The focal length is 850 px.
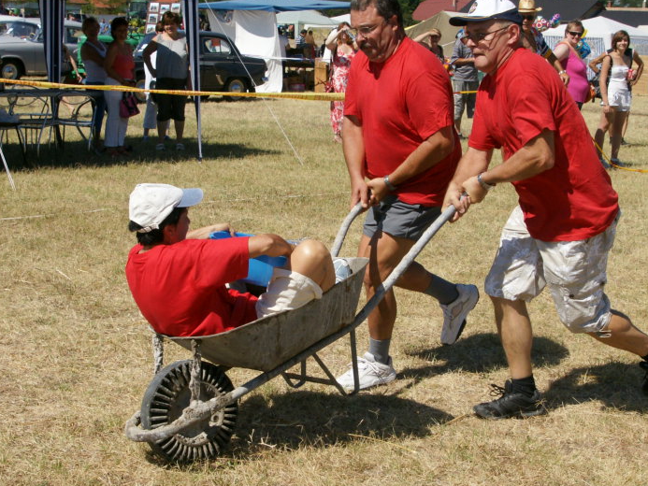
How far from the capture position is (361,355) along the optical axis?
4957 millimetres

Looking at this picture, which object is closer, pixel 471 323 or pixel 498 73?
pixel 498 73

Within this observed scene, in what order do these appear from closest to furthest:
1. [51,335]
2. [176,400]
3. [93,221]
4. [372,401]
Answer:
[176,400] < [372,401] < [51,335] < [93,221]

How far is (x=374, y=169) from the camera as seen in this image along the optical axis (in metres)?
4.37

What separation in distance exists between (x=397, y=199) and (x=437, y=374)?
1080mm

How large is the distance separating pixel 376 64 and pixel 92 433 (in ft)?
7.28

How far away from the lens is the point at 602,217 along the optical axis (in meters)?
3.75

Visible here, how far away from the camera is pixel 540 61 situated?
3.67 metres

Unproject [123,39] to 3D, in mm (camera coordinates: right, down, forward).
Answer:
(-2813, -2860, 11997)

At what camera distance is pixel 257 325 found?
3364mm

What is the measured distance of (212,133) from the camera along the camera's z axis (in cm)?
1468

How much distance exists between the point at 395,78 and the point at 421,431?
5.51ft

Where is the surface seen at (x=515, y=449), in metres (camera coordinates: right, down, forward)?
(0.86, 0.92, 3.81)

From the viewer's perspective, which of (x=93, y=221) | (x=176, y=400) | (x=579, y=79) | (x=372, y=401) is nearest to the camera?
(x=176, y=400)

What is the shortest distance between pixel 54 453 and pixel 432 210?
2.10m

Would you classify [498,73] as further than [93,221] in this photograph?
No

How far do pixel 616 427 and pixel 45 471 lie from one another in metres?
2.59

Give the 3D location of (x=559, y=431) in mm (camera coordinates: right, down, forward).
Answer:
(1110, 887, 4003)

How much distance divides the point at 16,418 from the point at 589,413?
2766 mm

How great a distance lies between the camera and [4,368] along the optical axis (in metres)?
4.64

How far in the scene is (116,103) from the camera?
11709mm

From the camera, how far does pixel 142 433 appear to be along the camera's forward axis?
3399 mm

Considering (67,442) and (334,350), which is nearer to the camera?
(67,442)
